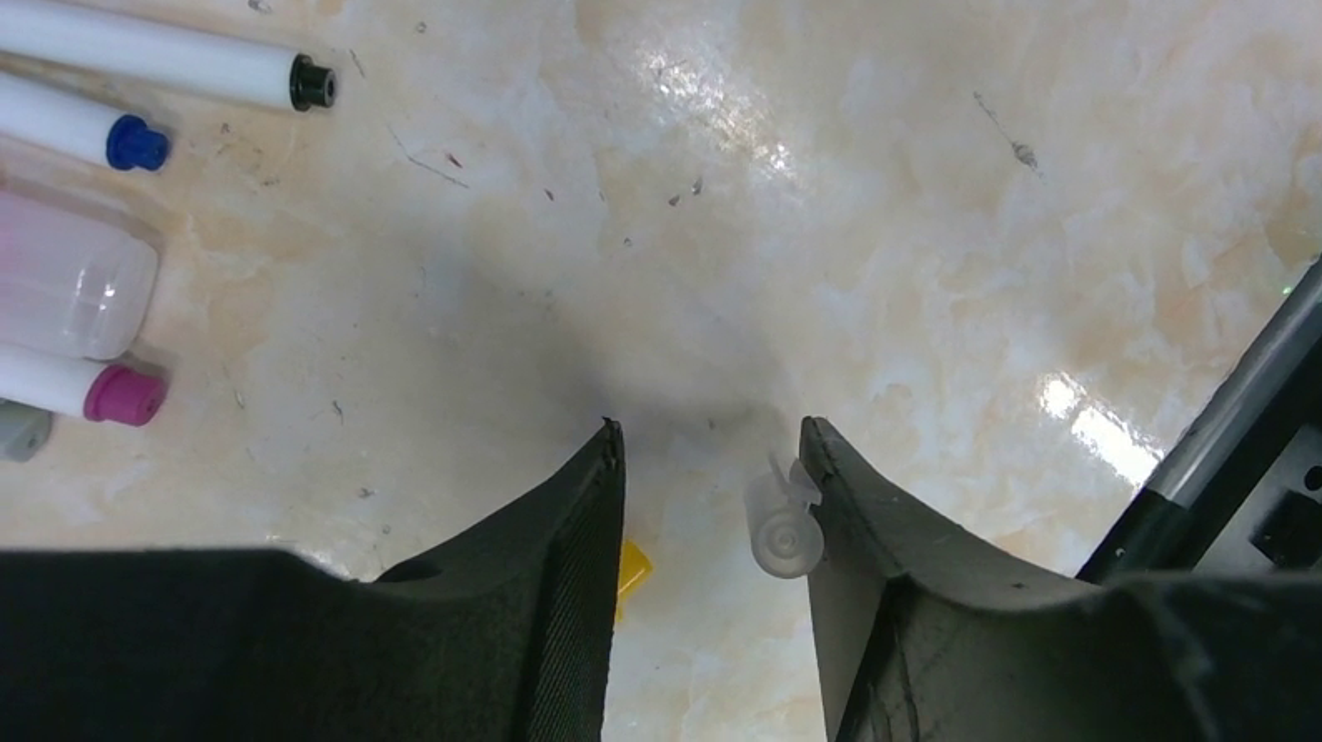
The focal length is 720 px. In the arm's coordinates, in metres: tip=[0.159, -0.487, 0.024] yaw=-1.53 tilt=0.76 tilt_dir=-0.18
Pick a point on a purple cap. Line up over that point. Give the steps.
Purple cap: pixel (125, 400)
Where the gripper would land: (709, 426)
Error right in the picture ~ -0.107 m
Error up in the picture ~ 0.011 m
Picture right, in the arm's axes = (cos(yaw), sin(yaw)) = (cos(-1.53), sin(-1.53)) = (0.041, -0.999)
Picture up, in the arm's axes = (-sin(yaw), cos(yaw)) = (0.999, 0.041)
Move = error right * picture right + error up * picture up = -0.107 * (0.041, -0.999) + 0.011 * (0.999, 0.041) = (0.007, 0.107) m
Goal = tip + move = (0.159, -0.487) + (0.007, 0.107) = (0.166, -0.380) m
Distance to move = sqrt(0.007**2 + 0.107**2) = 0.107 m
Lined up to begin with (within 0.02 m)? 0.107 >= 0.02, so no
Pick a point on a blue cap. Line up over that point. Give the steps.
Blue cap: pixel (139, 147)
Where the gripper would land: (709, 426)
Error right in the picture ~ -0.101 m
Error up in the picture ~ 0.055 m
Picture right, in the arm's axes = (cos(yaw), sin(yaw)) = (cos(-1.53), sin(-1.53)) = (0.041, -0.999)
Picture up, in the arm's axes = (-sin(yaw), cos(yaw)) = (0.999, 0.041)
Move = error right * picture right + error up * picture up = -0.101 * (0.041, -0.999) + 0.055 * (0.999, 0.041) = (0.051, 0.103) m
Goal = tip + move = (0.159, -0.487) + (0.051, 0.103) = (0.210, -0.384) m
Distance to move = sqrt(0.051**2 + 0.103**2) = 0.115 m
Lined up to begin with (within 0.02 m)? 0.115 >= 0.02, so no
